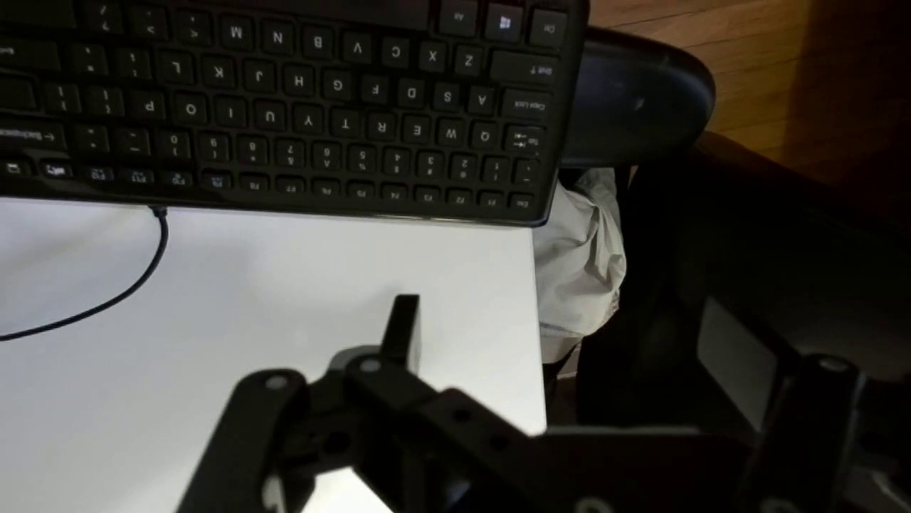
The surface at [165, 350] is 0 cm above the table.
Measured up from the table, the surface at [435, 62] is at 2 cm.
